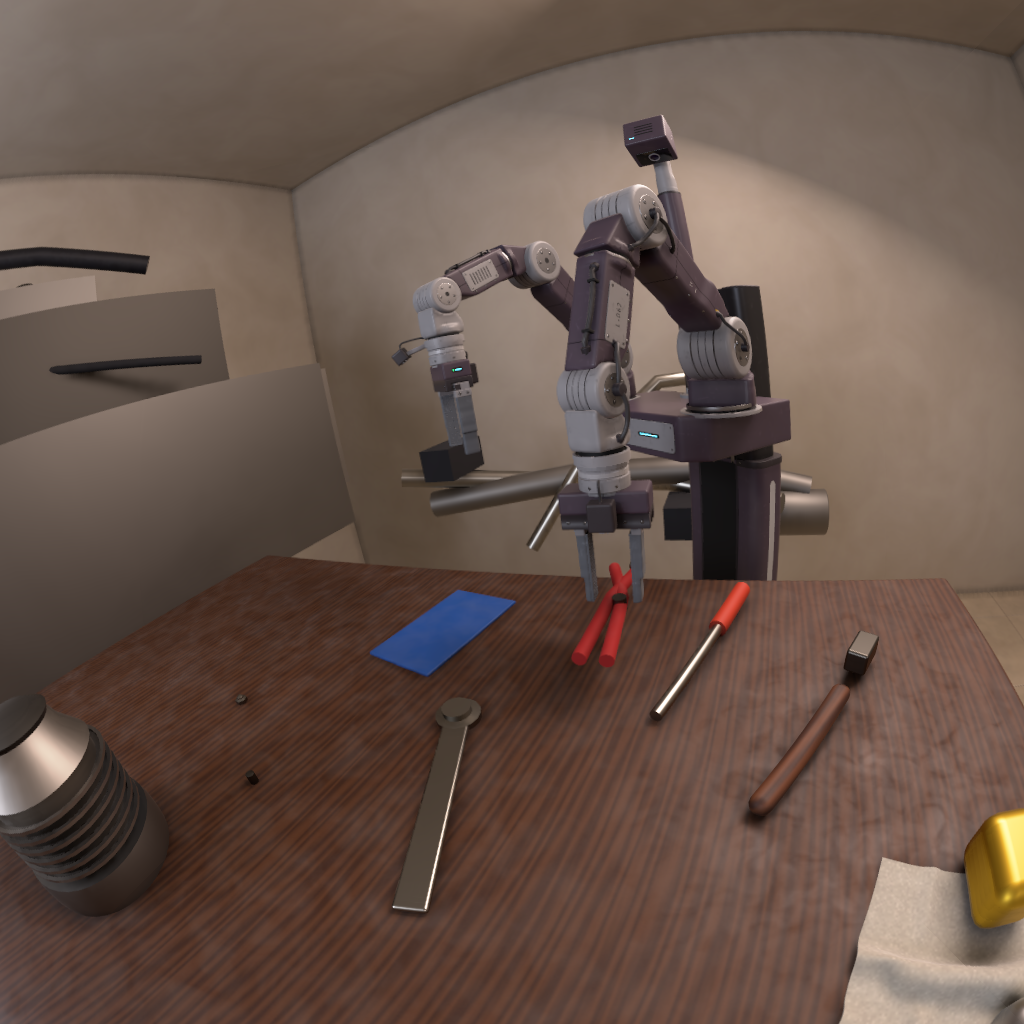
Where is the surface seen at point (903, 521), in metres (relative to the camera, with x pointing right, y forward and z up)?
(1.695, 1.577, -0.041)

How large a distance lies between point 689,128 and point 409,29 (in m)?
1.165

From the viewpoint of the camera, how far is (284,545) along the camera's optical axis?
55.02 inches

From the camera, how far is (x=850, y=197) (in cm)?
124.0

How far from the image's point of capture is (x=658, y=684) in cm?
52.8

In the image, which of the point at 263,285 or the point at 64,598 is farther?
the point at 263,285

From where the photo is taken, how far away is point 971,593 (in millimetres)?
1481

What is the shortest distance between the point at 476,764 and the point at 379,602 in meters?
0.472

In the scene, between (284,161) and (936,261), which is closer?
(936,261)

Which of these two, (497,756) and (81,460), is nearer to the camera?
(497,756)

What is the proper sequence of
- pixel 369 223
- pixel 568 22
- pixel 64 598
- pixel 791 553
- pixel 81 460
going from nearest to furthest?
1. pixel 64 598
2. pixel 81 460
3. pixel 568 22
4. pixel 791 553
5. pixel 369 223

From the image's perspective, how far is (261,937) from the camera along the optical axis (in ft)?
0.822

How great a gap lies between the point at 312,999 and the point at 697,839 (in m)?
0.343

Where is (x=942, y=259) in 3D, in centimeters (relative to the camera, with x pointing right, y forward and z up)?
(170.8, 114.4, 100.2)

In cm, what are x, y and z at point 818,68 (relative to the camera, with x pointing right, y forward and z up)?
(125.2, 103.7, 181.2)

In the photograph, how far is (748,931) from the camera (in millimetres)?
221

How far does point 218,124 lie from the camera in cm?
130.3

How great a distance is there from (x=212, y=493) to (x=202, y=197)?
6.095 feet

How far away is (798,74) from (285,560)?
2611 millimetres

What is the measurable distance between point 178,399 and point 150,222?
1.430 meters

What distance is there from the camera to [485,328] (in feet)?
6.912

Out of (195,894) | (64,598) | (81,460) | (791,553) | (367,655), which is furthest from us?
(791,553)

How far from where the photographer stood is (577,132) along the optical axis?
5.207 feet
